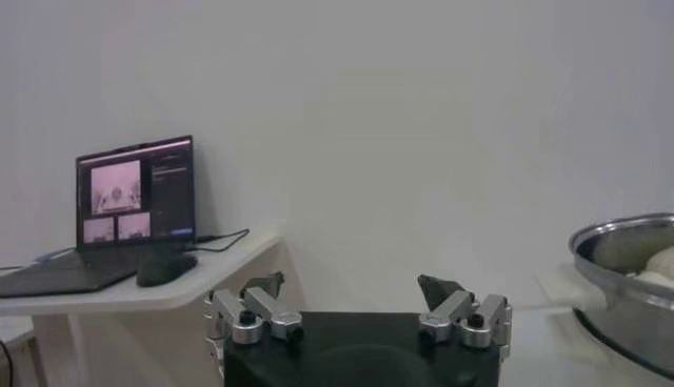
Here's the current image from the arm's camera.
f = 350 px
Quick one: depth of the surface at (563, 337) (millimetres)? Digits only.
366
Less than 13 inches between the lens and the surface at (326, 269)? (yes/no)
no
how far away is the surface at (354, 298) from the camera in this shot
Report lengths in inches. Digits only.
30.4
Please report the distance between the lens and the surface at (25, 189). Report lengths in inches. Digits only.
38.7
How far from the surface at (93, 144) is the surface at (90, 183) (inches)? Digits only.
4.4
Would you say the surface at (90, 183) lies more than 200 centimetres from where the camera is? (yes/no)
no
